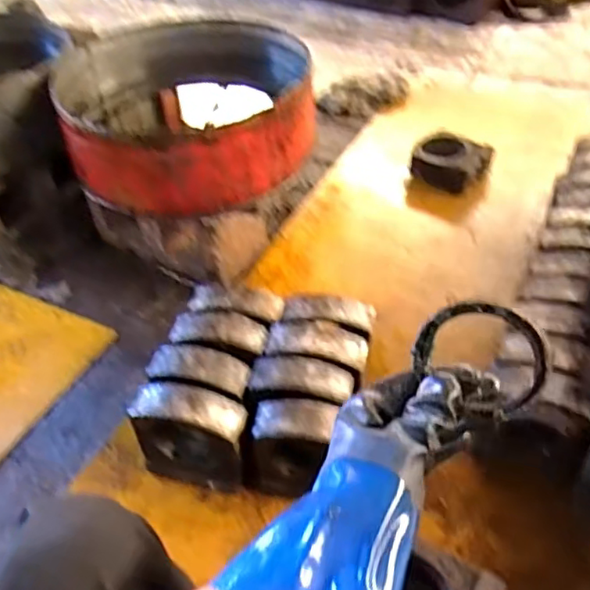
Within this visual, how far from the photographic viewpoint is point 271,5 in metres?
2.664

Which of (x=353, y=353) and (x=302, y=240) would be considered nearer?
(x=353, y=353)

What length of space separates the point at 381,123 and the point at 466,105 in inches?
14.44

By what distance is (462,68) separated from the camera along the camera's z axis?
2.205 metres

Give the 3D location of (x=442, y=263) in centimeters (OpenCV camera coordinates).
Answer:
(33.7, -7.1, 137.0)

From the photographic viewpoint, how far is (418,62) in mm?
2256

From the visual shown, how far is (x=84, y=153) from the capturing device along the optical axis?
1.178m

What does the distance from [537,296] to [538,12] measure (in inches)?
72.80

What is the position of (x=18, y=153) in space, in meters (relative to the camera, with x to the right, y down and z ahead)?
(-0.664, -0.339, 1.420)

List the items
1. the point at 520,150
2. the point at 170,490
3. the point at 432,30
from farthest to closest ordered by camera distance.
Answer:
the point at 432,30 > the point at 520,150 > the point at 170,490

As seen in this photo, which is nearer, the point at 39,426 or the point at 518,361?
the point at 518,361

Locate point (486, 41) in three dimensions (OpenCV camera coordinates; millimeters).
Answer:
(739, -981, 2355)

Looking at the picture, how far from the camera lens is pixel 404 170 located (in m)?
1.671

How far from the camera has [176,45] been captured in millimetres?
1564

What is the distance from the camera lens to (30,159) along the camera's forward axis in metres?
1.449

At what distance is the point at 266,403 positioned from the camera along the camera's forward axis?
0.910 m

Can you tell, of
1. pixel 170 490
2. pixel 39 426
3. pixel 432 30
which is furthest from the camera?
pixel 432 30

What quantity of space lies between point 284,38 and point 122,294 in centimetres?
70.1

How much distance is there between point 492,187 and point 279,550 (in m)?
1.490

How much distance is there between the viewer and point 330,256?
1.413 metres

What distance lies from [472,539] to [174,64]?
1342 mm

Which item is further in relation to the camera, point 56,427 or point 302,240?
point 302,240

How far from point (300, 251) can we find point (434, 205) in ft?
1.278
